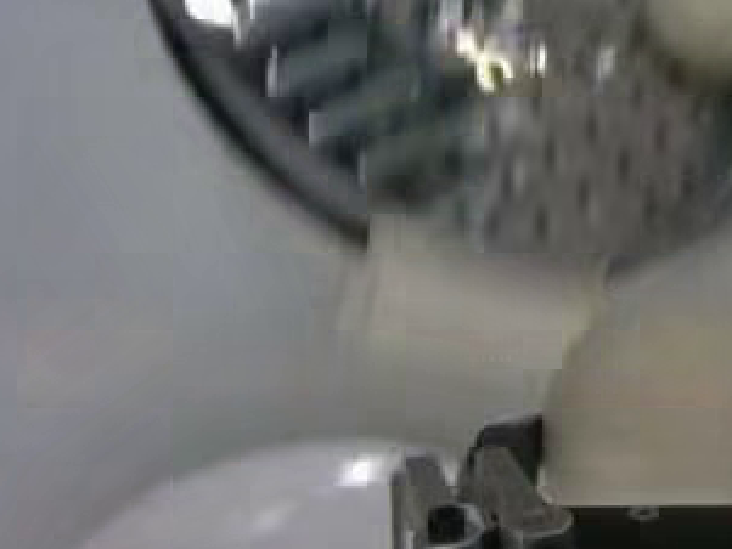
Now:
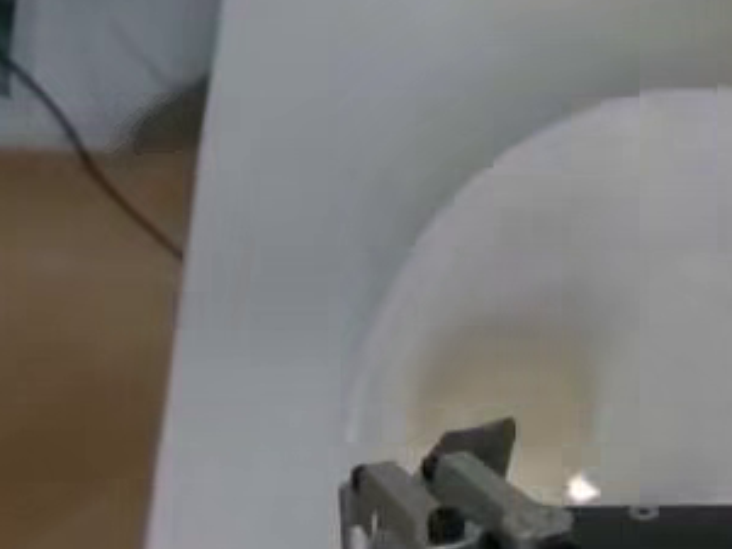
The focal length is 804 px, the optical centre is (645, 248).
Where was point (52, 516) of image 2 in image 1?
out of view
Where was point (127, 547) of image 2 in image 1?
out of view
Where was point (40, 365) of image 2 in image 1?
out of view
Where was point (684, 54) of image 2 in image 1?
[291, 400]
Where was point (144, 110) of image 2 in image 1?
out of view
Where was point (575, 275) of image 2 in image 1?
out of view
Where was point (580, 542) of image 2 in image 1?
on the gripper
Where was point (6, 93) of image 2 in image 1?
out of view
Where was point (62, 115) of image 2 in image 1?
out of view
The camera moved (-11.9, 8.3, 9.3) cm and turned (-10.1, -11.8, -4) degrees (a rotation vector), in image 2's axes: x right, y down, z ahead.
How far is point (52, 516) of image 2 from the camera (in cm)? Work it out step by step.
Same point in image 1: out of view, so can't triangulate
Depth by eye ≈ 101.3 cm
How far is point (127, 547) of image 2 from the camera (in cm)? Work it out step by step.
Same point in image 1: out of view, so can't triangulate
Depth by eye ≈ 103.4 cm
